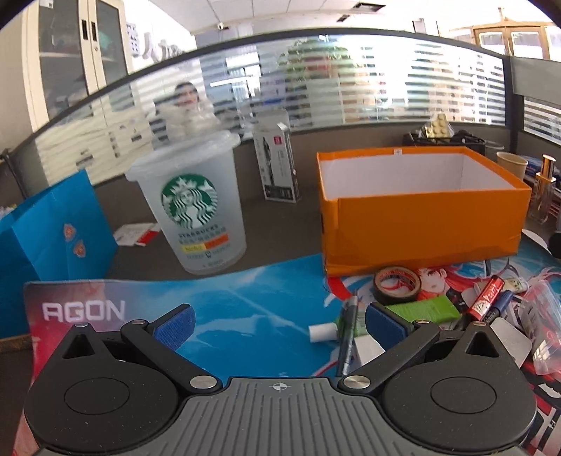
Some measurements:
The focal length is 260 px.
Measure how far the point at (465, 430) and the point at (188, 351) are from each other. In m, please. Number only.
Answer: 0.266
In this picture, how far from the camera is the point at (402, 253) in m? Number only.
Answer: 0.281
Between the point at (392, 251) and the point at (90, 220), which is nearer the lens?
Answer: point at (392, 251)
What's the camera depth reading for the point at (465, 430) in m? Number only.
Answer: 0.035
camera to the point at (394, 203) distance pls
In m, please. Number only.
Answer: 0.255
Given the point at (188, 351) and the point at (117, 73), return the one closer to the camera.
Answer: point at (188, 351)
